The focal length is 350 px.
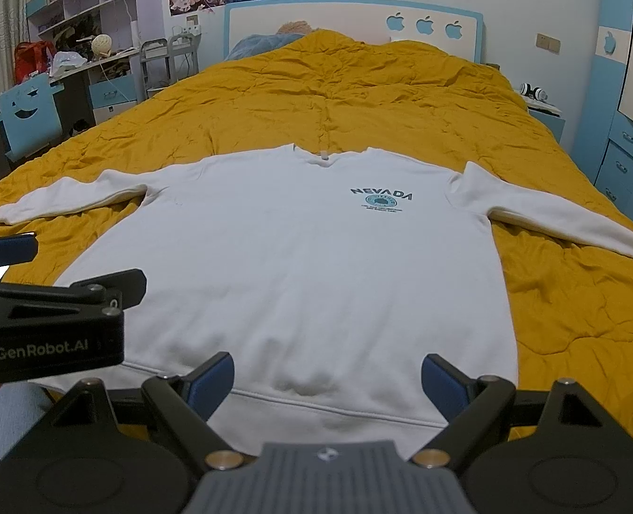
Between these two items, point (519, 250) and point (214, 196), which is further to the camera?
point (214, 196)

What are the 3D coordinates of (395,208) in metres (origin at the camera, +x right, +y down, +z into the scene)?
(0.110, -0.069, 0.486)

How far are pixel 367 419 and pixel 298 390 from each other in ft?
0.175

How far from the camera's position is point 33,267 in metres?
0.390

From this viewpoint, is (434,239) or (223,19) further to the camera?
(223,19)

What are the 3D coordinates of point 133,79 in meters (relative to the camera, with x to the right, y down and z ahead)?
(-1.138, -1.112, 1.779)

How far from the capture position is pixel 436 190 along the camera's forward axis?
0.536 meters

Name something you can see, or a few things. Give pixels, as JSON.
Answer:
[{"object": "ribbed hem band", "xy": [332, 413]}]

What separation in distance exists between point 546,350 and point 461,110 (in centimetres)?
98.9

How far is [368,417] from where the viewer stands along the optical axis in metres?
0.225

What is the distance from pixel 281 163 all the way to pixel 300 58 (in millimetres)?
1126

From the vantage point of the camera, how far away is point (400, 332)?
0.279 m

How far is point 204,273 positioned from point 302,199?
0.671 ft

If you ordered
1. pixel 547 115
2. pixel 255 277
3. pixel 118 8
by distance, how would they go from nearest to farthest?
pixel 255 277 < pixel 547 115 < pixel 118 8

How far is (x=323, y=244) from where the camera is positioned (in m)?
0.392

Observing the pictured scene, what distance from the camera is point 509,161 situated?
0.675 metres

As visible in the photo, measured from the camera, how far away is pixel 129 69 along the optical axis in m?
1.787

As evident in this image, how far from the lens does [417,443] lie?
20.9 cm
